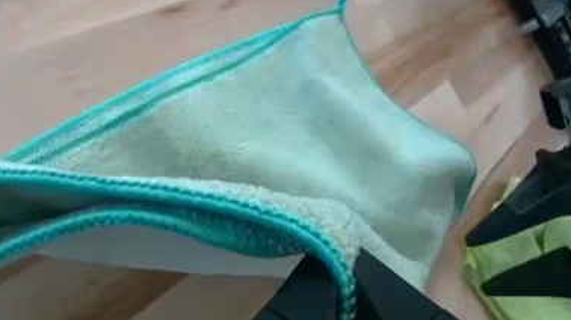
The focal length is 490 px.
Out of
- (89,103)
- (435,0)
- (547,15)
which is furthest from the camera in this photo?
(547,15)

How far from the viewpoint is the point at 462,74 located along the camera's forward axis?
451mm

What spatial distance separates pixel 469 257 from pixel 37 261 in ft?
0.99

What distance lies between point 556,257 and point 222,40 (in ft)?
0.85

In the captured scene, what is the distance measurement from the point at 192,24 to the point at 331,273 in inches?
9.31

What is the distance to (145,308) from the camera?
227 mm

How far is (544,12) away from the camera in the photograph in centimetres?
53.9

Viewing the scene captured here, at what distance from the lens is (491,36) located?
1.656 feet

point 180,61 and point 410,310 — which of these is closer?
point 410,310

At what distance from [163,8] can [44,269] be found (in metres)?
0.16

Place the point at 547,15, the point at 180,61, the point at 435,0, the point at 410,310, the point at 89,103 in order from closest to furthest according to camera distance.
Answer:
1. the point at 410,310
2. the point at 89,103
3. the point at 180,61
4. the point at 435,0
5. the point at 547,15

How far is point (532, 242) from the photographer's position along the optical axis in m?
0.41

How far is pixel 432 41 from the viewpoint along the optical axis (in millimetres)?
438

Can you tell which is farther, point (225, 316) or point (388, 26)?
point (388, 26)

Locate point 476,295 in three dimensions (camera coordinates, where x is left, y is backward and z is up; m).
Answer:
(-0.149, -0.371, -0.105)

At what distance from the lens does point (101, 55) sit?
0.835 ft

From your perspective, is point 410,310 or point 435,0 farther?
point 435,0

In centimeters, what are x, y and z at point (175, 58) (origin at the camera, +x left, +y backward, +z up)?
(6.1, -27.9, 5.7)

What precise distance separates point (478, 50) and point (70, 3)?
0.38 meters

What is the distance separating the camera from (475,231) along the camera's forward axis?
1.101ft

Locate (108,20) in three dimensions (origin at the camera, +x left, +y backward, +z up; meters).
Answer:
(0.093, -0.262, 0.073)

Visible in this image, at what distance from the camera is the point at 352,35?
14.74 inches

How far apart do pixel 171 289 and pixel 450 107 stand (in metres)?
0.29
